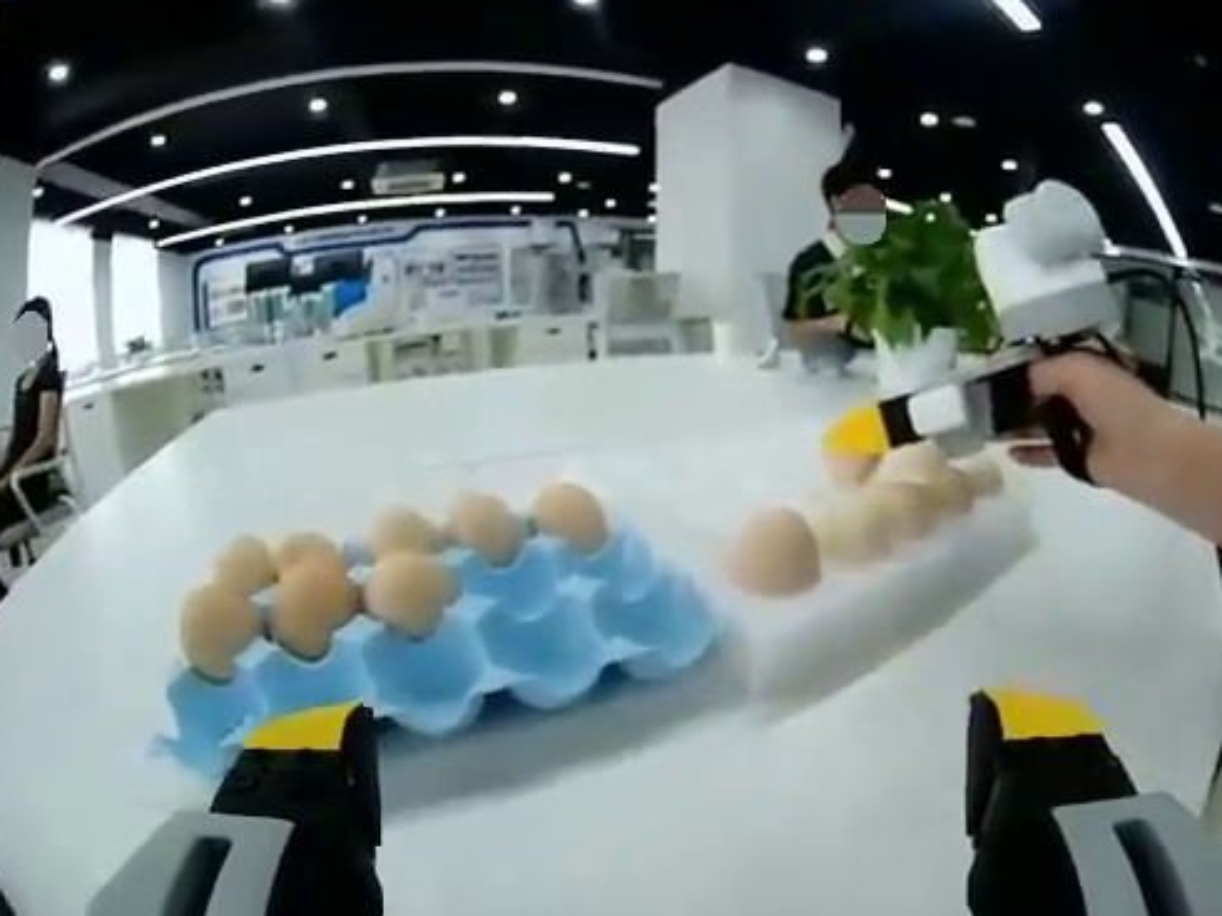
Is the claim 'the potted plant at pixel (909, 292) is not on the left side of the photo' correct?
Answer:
yes
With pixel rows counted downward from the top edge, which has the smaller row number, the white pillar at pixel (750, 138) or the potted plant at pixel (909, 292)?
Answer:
the white pillar
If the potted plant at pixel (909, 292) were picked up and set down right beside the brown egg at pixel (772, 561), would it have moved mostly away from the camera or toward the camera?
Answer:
toward the camera
